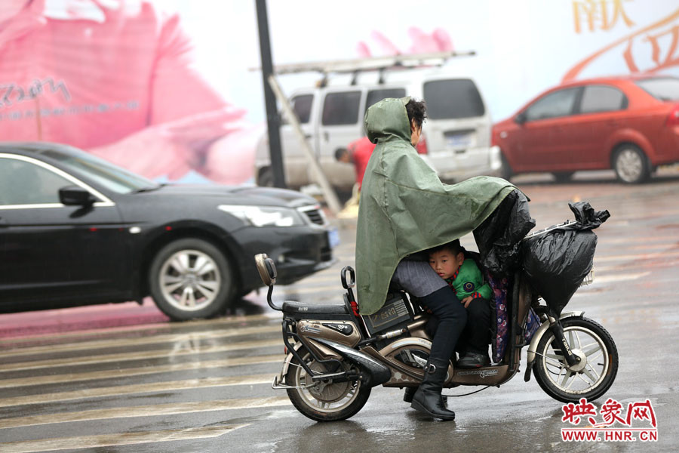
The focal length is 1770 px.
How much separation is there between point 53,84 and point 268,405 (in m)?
24.4

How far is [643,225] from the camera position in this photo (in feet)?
75.1

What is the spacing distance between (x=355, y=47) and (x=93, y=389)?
77.2 feet

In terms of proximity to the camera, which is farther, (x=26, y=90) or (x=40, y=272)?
(x=26, y=90)

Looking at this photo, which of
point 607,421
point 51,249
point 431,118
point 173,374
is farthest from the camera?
point 431,118

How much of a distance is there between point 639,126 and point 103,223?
53.8 ft

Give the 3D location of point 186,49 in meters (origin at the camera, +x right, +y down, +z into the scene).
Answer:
(-3.01, -3.48, 34.83)

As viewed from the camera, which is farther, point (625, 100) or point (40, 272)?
point (625, 100)

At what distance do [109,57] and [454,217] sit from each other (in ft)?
85.5

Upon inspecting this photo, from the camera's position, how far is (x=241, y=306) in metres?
17.6

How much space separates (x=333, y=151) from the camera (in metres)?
32.2

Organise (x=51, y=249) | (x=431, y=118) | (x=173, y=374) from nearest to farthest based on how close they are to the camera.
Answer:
(x=173, y=374), (x=51, y=249), (x=431, y=118)

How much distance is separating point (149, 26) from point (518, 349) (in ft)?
85.3

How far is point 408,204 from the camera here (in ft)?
30.5

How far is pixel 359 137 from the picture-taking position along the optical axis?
31.7 metres

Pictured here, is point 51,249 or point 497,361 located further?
point 51,249

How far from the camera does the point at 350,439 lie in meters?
9.22

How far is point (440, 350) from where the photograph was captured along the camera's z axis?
30.7 ft

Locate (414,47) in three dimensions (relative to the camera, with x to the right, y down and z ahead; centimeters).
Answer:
(150, -358, 3533)

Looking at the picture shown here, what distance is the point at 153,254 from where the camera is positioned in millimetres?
16439

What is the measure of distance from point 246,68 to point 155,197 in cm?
1882

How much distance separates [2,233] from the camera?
1605cm

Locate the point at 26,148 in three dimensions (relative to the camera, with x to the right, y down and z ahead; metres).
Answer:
(-2.99, -0.75, 16.93)
